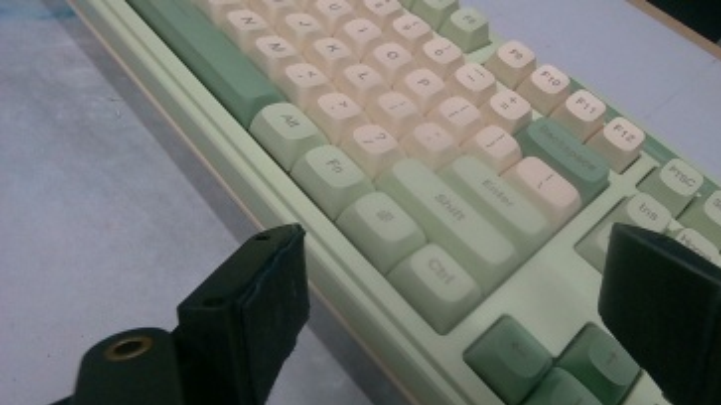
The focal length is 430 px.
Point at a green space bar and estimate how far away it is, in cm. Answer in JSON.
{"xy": [229, 74], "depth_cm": 14.8}
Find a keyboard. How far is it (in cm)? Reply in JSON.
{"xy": [384, 126], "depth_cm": 15.4}
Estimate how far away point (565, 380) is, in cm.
11.1
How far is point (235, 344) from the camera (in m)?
0.064
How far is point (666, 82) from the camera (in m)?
0.297
